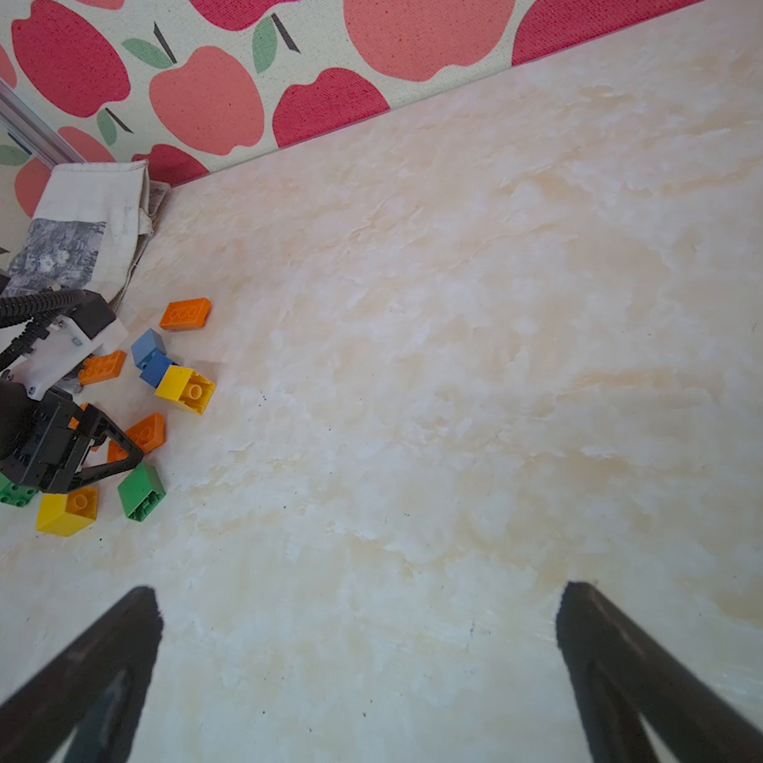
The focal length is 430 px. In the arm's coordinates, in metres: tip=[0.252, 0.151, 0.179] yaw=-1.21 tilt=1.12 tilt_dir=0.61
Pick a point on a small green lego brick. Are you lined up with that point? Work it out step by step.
Small green lego brick: pixel (142, 491)
Going straight down, the gripper lands at: (503, 654)
Offset right in the image ≈ -0.289 m
Offset up in the image ≈ 0.116 m
Image right, in the arm's axes = (cos(yaw), sin(yaw)) = (cos(-1.21), sin(-1.21)) = (0.353, -0.936)
Image up, in the arm's axes = (-sin(yaw), cos(yaw)) = (0.936, 0.353)
Move = offset right * image right + offset up * image up = -0.289 * (0.353, -0.936) + 0.116 * (0.936, 0.353) = (0.007, 0.311) m
Goal = tip + move = (0.252, 0.151) + (0.007, 0.311) = (0.259, 0.462) m
Distance to move = sqrt(0.007^2 + 0.311^2) = 0.311 m
Lined up (within 0.02 m)? 0.311 >= 0.02, so no
